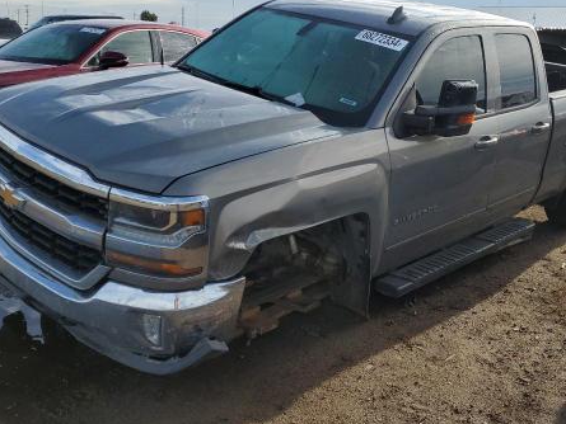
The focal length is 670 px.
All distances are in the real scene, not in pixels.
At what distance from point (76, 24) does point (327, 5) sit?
4125 mm

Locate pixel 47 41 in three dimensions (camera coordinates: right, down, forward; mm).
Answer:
(-2570, -1871, 7378)

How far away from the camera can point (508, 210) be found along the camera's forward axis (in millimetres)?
4875

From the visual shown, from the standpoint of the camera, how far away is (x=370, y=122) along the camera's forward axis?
3.55 metres

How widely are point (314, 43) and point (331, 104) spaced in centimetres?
59

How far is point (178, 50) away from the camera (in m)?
8.08

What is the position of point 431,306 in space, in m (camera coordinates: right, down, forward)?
(0.99, 0.63, 4.46)

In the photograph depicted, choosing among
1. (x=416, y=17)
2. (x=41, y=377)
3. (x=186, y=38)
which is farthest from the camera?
(x=186, y=38)

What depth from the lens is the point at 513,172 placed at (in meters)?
4.66

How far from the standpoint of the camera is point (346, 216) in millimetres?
3449

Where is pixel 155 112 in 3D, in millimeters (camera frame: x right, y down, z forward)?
(-624, -491, 3315)

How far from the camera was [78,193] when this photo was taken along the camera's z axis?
2.94 meters

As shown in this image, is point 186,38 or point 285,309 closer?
point 285,309

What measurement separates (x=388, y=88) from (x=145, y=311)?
6.03 ft

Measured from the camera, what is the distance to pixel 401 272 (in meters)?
4.02

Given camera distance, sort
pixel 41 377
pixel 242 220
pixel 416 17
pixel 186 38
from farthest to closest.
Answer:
pixel 186 38, pixel 416 17, pixel 41 377, pixel 242 220

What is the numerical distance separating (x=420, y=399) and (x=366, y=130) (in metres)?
1.40

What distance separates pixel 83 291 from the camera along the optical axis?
2896mm

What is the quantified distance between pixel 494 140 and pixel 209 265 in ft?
7.68

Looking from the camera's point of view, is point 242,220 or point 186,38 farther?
point 186,38

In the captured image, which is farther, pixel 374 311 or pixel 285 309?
pixel 374 311

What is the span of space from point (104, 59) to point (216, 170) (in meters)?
3.20

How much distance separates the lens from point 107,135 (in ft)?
9.86
